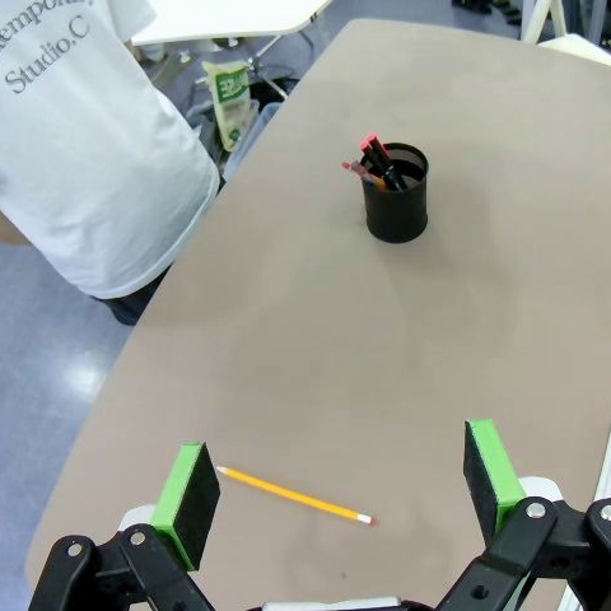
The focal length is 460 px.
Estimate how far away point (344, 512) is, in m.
0.445
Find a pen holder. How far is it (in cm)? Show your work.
Location: (396, 194)
Opposite edges: (364, 192), (425, 193)
Size in pixels = √((425 - 364)² + (193 - 192)²) = 61 px
Real size ≈ 7.3 cm
Distance = focal length × real size / size in pixels = 460 × 7.3 / 61 = 55.0 cm
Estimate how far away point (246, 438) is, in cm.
50.5
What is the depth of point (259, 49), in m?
2.444
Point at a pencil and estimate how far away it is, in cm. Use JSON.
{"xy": [294, 498], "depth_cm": 46.1}
